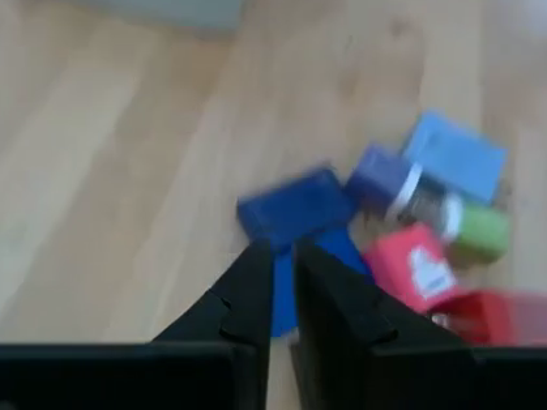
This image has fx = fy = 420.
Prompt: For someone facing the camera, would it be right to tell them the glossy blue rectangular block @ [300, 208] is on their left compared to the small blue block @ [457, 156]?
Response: No.

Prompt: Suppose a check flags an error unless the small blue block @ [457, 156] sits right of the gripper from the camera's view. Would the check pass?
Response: Yes.

